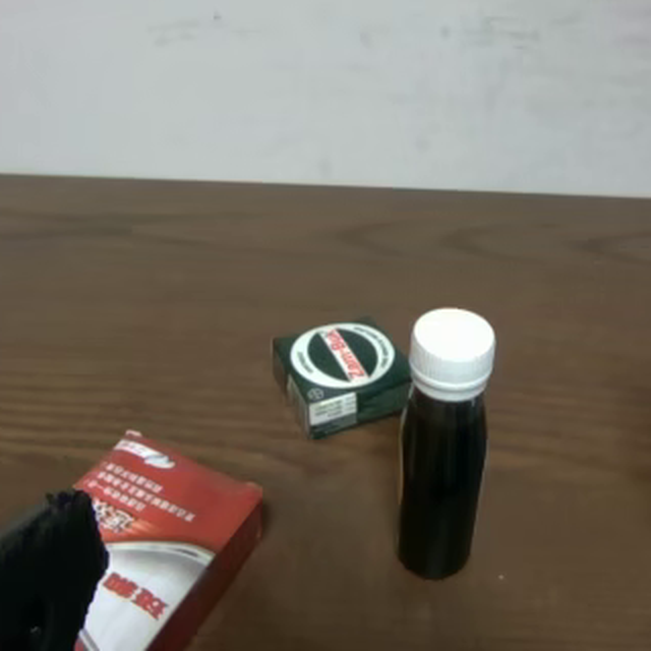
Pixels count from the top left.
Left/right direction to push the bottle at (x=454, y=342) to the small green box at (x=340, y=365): left.
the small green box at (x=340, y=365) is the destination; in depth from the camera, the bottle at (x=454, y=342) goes farther
